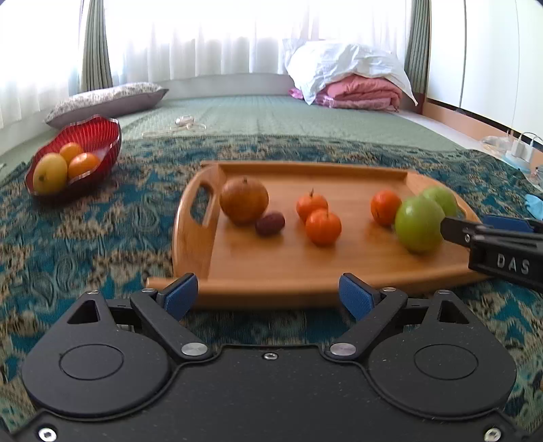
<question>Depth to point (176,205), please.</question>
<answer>Depth: 309 millimeters.</answer>
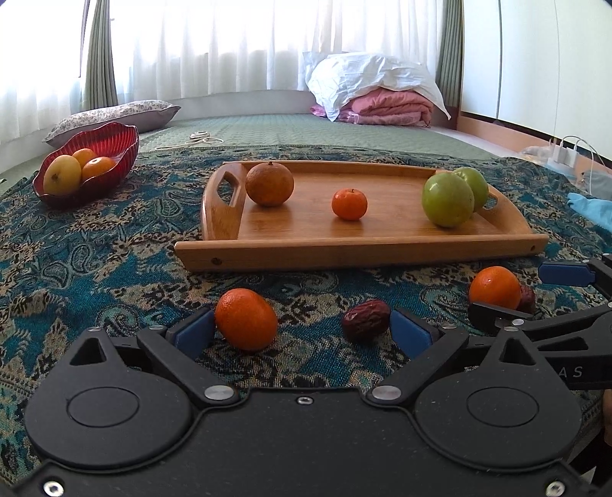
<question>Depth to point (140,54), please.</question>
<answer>Depth: 1230 millimeters.</answer>
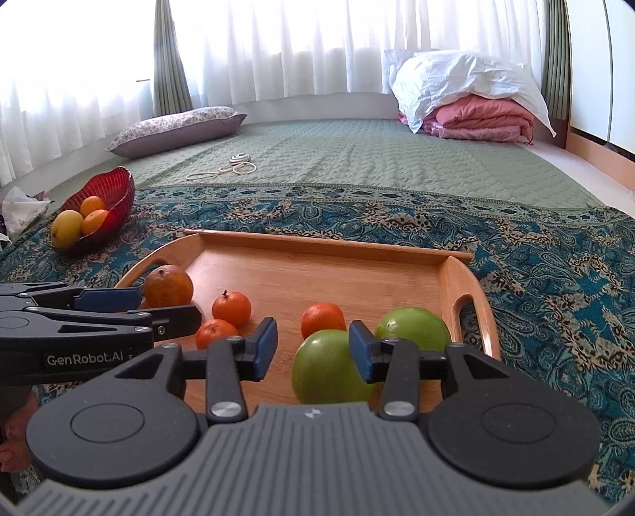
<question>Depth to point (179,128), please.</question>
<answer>Depth: 1148 millimeters.</answer>
